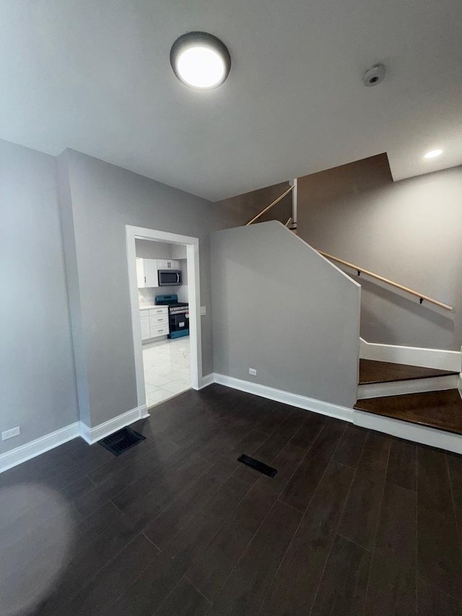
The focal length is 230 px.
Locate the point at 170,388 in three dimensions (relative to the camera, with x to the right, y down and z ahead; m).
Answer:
(-0.93, 1.23, 3.51)

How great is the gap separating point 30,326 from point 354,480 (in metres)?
3.07

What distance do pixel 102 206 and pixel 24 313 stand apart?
123 cm

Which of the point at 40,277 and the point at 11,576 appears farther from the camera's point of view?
the point at 40,277

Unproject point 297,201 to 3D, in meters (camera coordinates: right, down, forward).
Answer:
(1.17, -1.87, 4.05)

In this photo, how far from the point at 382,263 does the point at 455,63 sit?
88.6 inches

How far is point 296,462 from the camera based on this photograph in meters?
2.02

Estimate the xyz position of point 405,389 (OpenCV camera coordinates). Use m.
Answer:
(2.01, 0.94, 2.66)

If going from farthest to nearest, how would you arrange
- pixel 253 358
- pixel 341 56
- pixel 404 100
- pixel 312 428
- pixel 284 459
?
pixel 253 358 > pixel 312 428 > pixel 284 459 > pixel 404 100 > pixel 341 56

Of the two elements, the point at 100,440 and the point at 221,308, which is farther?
the point at 221,308

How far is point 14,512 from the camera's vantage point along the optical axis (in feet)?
5.38

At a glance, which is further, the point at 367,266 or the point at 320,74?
the point at 367,266

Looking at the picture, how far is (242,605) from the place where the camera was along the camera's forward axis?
1.12 meters

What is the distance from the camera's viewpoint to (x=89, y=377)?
89.7 inches

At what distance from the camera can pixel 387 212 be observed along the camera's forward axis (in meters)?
3.16

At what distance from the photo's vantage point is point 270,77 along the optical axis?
1377mm

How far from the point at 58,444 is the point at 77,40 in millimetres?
3090

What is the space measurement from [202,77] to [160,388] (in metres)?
3.49

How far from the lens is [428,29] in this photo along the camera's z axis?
1.13 m

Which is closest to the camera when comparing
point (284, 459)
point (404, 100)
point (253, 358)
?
point (404, 100)

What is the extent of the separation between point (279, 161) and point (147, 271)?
183 inches

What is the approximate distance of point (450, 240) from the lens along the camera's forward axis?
9.12 feet

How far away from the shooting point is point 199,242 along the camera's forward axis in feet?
10.9
